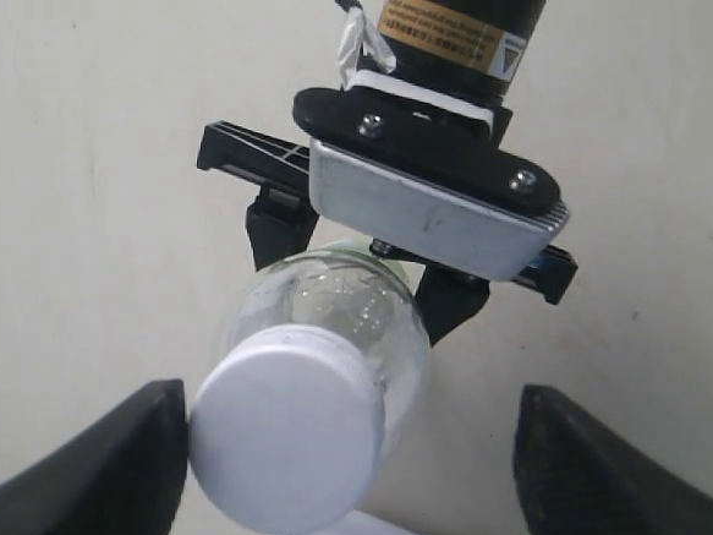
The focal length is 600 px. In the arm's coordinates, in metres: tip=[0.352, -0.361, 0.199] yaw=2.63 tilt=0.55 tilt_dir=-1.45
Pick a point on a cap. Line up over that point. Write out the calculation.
Cap: at (286, 429)
Spot straight below the gripper: (359, 427)
Gap right in the picture ~ -0.012 m
Gap up in the picture ~ 0.000 m
Picture right, in the arm's axes = (cos(yaw), sin(yaw)) = (cos(2.63), sin(2.63)) = (-0.872, 0.490)
Picture up, in the arm's axes = (-sin(yaw), cos(yaw)) = (-0.490, -0.872)
Move = gap right * picture right + gap up * picture up = -0.012 * (-0.872, 0.490) + 0.000 * (-0.490, -0.872) = (0.010, -0.006) m
Goal = tip + move = (0.352, -0.361) + (0.010, -0.006) = (0.362, -0.367) m
Distance to move = sqrt(0.010**2 + (-0.006)**2) = 0.012 m
Already lined up (within 0.02 m)? 0.012 < 0.02, so yes
